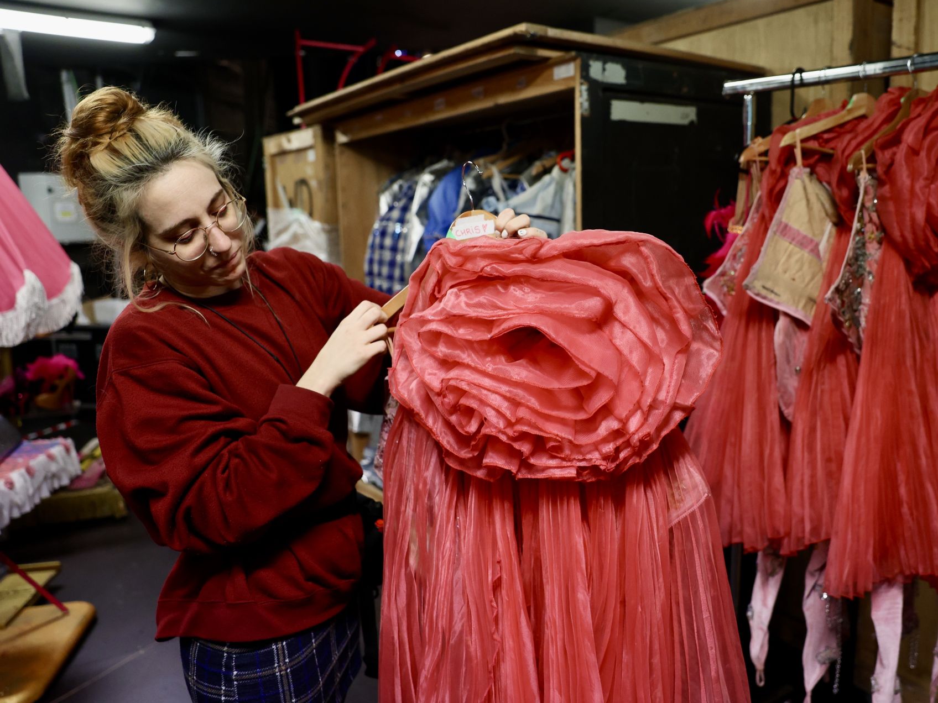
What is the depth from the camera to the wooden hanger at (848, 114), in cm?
145.2
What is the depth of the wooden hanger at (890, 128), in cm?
135.9
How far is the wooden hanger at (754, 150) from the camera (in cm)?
156.2
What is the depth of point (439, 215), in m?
2.46
